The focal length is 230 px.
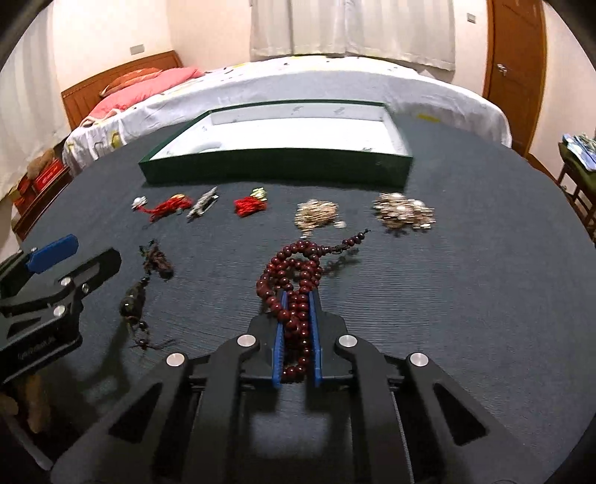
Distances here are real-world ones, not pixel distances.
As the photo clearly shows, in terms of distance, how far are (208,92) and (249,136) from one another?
398 mm

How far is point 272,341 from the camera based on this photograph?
78 mm

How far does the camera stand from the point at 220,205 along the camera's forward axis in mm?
207

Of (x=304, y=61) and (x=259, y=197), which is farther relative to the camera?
(x=304, y=61)

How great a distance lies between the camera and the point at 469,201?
0.188 metres

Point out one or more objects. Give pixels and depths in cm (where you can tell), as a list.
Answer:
- dark table (466, 298): 12.0 cm
- dark red bead strand (294, 276)

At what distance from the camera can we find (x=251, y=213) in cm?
19.4

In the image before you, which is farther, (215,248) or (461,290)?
(215,248)

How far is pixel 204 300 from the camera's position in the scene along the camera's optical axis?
138 mm

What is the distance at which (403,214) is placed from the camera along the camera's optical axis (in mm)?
159

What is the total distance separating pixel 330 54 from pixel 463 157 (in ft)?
5.563

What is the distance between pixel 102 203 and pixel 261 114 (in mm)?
311

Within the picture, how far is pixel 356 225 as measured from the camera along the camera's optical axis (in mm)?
174

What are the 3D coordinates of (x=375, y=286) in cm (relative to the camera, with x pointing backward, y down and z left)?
(-13.7, 2.9, -4.9)

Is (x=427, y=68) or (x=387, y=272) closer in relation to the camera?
(x=387, y=272)

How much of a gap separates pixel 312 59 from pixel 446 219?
1.490m

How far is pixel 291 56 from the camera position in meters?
1.423

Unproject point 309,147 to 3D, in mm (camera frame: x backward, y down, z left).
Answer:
(-193, -82, -10)
